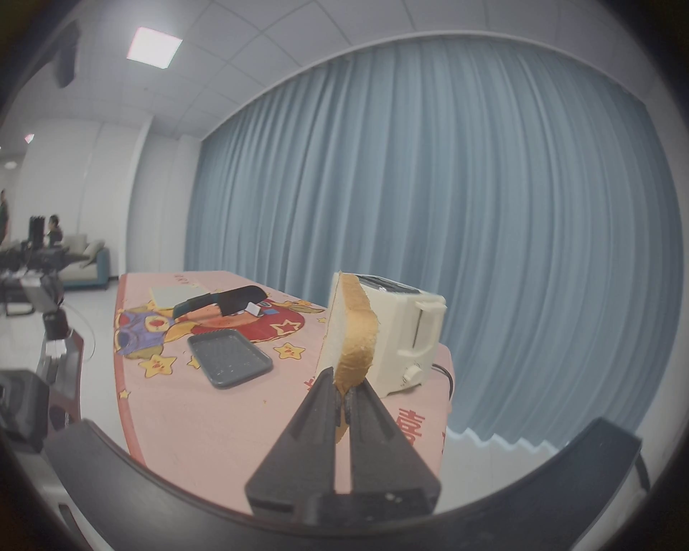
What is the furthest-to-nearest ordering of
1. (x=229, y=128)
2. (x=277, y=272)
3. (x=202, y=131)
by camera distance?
(x=202, y=131)
(x=229, y=128)
(x=277, y=272)

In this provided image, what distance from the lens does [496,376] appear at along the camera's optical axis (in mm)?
761

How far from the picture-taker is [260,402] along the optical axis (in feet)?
0.679

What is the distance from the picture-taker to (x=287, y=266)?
55.65 inches

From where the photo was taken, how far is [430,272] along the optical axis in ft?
3.094

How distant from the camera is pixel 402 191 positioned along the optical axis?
0.994 meters

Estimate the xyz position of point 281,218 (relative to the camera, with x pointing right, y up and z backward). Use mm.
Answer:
(-509, 462, -1436)

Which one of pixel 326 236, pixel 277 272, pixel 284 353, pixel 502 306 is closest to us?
pixel 284 353

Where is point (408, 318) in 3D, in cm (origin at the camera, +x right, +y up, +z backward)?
(8.8, -6.0, -24.3)

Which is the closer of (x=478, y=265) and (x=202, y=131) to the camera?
(x=478, y=265)

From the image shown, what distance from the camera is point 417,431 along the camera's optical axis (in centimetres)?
18.8

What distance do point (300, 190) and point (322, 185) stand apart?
0.187 m

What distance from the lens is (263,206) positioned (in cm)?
157.1

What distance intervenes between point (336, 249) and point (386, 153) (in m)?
0.685

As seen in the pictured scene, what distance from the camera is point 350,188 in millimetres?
1127

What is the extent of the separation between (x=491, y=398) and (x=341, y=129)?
201.7 centimetres

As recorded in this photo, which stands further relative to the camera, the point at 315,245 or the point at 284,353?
the point at 315,245

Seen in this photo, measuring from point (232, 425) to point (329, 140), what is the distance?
1.615 m

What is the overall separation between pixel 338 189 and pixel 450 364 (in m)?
1.197

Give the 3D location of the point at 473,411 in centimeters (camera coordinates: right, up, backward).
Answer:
(75.8, -80.2, -79.8)

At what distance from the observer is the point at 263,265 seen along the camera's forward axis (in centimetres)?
158.5

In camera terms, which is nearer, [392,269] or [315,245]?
[392,269]

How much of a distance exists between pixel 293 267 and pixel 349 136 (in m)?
1.042
